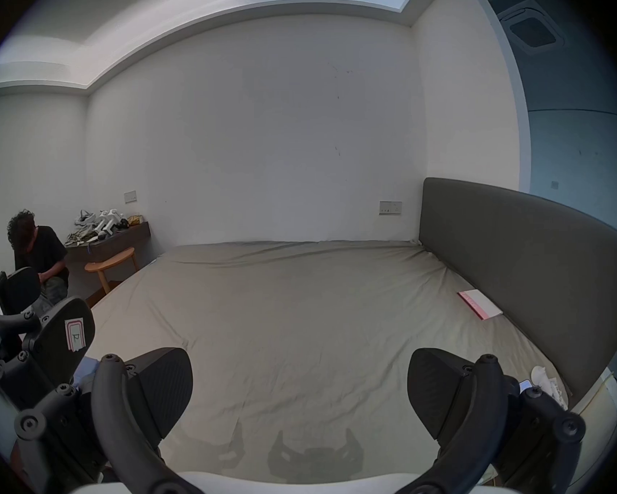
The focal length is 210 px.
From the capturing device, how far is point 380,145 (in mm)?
1279

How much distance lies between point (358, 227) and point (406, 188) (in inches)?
18.59

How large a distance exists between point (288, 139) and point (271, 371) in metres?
1.328

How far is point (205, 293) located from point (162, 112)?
1508 millimetres

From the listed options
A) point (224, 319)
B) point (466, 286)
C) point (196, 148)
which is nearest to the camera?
point (224, 319)

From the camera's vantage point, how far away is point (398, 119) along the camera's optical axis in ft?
3.954

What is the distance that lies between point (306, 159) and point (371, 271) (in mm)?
845

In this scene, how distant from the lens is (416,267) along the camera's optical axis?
1072 millimetres

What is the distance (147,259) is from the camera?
1583mm

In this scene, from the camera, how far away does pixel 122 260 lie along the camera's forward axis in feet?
3.353

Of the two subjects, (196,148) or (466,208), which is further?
(196,148)

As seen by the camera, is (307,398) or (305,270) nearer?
(307,398)

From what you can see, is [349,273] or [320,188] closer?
[349,273]

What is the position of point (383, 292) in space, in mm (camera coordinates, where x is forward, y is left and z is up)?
(863, -337, -198)

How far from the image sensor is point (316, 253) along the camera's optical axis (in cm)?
130.2

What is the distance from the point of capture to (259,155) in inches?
51.59

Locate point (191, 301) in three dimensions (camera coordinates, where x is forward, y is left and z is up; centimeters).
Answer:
(80.5, 52.7, -24.1)

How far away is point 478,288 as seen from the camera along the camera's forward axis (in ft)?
2.585

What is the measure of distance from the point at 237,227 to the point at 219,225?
6.06 inches

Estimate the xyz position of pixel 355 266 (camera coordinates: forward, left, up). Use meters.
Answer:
(1.117, -0.261, -0.104)

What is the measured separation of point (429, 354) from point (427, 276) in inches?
42.44

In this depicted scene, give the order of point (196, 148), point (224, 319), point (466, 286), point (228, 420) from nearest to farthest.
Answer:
point (228, 420)
point (224, 319)
point (466, 286)
point (196, 148)

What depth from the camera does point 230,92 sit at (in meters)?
1.139
